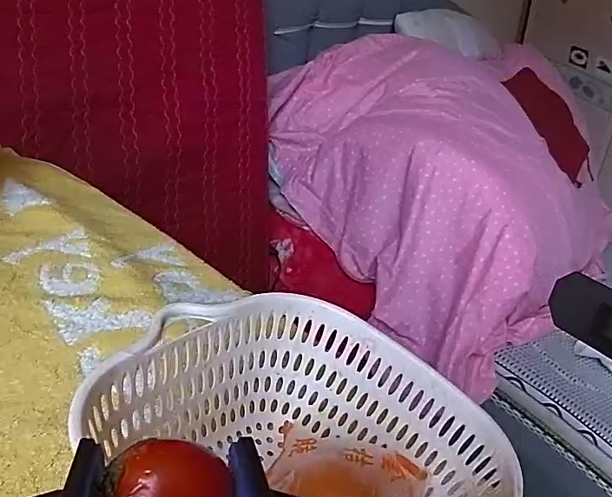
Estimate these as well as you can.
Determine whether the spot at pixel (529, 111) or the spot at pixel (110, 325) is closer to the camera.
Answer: the spot at pixel (110, 325)
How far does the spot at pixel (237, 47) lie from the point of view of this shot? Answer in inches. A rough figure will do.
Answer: 46 inches
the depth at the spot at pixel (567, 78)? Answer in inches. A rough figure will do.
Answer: 130 inches
